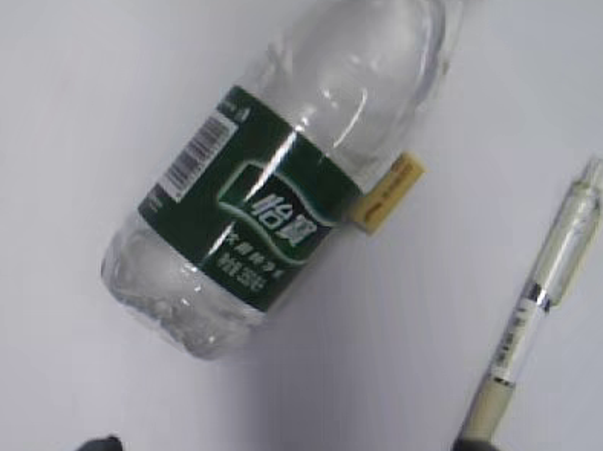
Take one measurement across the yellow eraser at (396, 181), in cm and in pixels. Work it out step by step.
True size ≈ 3.3 cm
Edges: (358, 224), (417, 159)
Apparent size = √((417 - 358)² + (224 - 159)²) = 88 px
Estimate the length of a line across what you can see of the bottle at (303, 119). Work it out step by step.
True size ≈ 5.7 cm
Edges: (247, 72), (377, 180)
Apparent size = √((377 - 247)² + (180 - 72)²) = 169 px
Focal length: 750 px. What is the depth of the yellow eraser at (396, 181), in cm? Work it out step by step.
Distance = focal length × true size / apparent size = 750 × 3.3 / 88 = 28.1 cm
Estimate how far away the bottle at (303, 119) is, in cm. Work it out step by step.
Distance = focal length × true size / apparent size = 750 × 5.7 / 169 = 25.3 cm
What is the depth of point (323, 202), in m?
0.244
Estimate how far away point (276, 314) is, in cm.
30.3
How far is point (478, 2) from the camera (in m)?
0.284
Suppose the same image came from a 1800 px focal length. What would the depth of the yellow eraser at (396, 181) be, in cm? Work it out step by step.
Distance = focal length × true size / apparent size = 1800 × 3.3 / 88 = 67.5 cm
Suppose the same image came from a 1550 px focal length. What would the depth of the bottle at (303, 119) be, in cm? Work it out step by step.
Distance = focal length × true size / apparent size = 1550 × 5.7 / 169 = 52.3 cm
